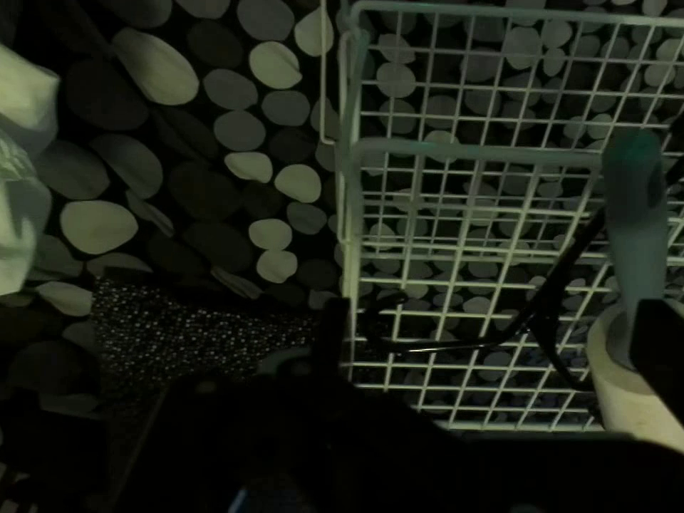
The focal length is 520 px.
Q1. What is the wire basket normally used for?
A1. Holding or storing things

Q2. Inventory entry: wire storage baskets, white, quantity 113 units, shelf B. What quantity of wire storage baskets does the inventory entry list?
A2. 113 units

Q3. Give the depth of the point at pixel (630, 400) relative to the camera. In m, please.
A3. Somewhere near 0.266 m.

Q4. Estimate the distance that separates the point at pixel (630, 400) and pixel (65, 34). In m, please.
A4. Roughly 0.582 m.

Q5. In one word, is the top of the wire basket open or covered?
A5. Open

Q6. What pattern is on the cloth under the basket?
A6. It has light and grey rounded spots, like pebbles, on a dark background.

